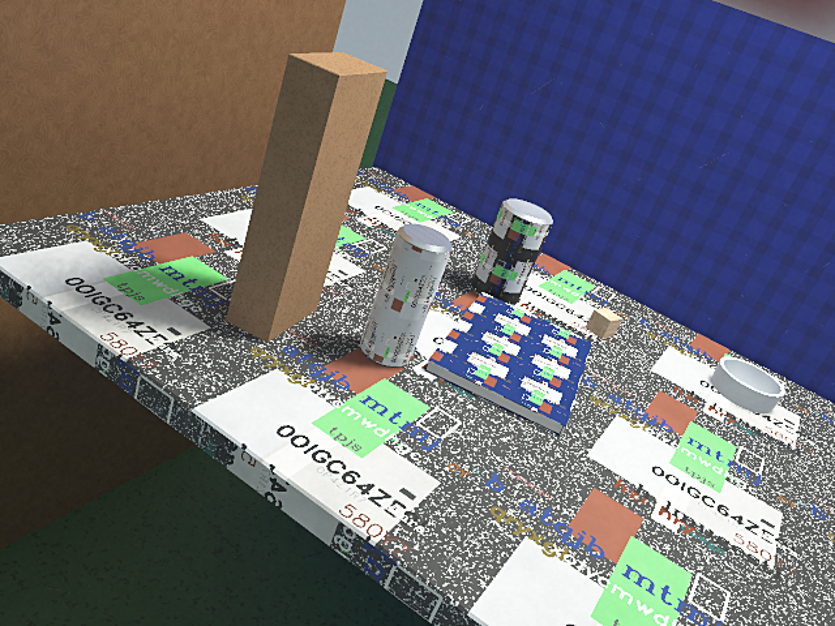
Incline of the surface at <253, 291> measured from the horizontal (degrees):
90
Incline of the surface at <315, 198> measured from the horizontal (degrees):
90
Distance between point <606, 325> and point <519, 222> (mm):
180
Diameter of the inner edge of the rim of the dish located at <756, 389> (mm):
74
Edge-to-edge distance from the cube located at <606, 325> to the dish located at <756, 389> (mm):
130
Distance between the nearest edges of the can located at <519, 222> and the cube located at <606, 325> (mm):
93
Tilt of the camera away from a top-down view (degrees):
64
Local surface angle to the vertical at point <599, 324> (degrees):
1
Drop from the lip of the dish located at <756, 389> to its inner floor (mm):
25
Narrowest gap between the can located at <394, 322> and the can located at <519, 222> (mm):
204
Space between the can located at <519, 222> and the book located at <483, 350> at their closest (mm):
6
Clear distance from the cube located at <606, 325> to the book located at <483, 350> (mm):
53
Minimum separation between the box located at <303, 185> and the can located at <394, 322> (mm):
63
